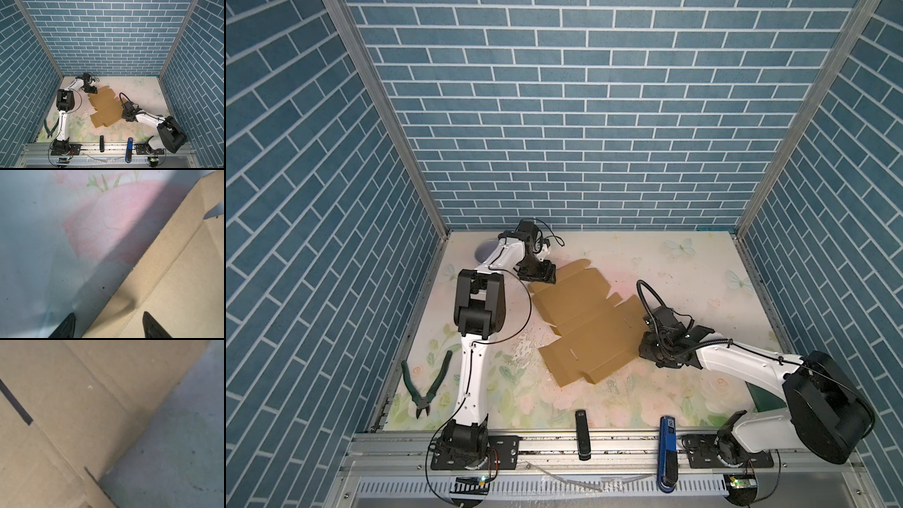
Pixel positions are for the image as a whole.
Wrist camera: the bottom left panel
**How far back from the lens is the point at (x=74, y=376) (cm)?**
10.4 cm

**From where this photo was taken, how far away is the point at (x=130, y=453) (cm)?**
10.3 cm

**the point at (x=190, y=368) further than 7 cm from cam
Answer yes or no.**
yes

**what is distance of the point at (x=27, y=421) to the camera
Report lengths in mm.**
111 mm

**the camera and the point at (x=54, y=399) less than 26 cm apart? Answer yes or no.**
yes

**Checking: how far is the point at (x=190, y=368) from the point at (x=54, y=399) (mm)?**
69 mm

